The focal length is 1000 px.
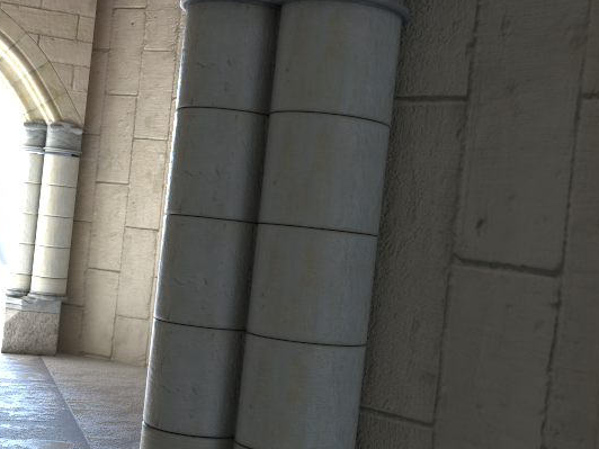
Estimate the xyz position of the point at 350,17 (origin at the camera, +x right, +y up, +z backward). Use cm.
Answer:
(10, 41, -202)

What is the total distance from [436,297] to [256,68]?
2.01ft

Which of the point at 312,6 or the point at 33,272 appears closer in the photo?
the point at 312,6

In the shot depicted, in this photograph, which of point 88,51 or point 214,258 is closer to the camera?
point 214,258

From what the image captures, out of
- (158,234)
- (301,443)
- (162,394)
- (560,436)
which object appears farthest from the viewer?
(158,234)

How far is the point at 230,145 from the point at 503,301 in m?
0.65

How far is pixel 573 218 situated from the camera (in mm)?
1882

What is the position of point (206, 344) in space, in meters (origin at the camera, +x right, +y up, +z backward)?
(-0.20, -0.26, -2.10)

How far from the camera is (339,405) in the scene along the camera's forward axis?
79.8 inches

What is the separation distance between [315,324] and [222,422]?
0.31 m

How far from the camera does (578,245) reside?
187 cm

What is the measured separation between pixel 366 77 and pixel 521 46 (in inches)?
12.3

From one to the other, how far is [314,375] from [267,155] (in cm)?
47

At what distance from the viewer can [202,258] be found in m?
2.11

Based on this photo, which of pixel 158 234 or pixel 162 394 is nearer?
pixel 162 394

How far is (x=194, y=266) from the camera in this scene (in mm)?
2111

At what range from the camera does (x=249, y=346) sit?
2070mm

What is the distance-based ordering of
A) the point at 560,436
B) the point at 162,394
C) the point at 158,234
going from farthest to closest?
1. the point at 158,234
2. the point at 162,394
3. the point at 560,436

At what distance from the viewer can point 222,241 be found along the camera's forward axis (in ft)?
6.91

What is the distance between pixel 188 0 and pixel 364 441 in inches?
40.6

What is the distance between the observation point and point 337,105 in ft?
6.61

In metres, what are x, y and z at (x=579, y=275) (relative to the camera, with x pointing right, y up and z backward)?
(0.52, -0.10, -1.86)

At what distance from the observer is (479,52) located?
2061 mm
